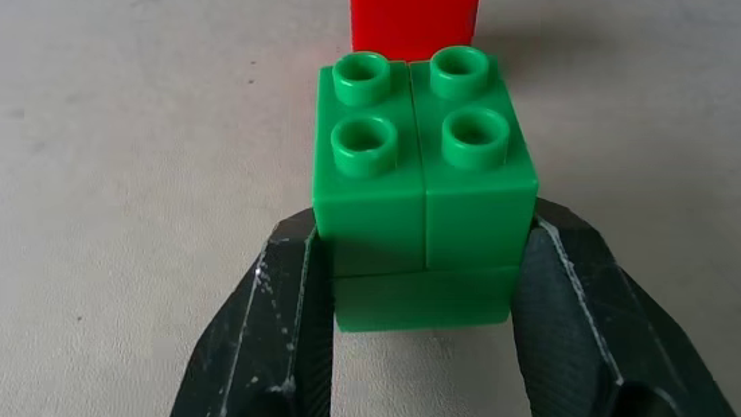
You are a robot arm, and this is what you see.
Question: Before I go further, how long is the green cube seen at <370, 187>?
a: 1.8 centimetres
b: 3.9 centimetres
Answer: b

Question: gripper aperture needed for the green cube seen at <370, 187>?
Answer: 1.6 centimetres

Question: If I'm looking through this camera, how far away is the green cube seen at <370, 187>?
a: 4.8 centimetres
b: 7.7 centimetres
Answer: b

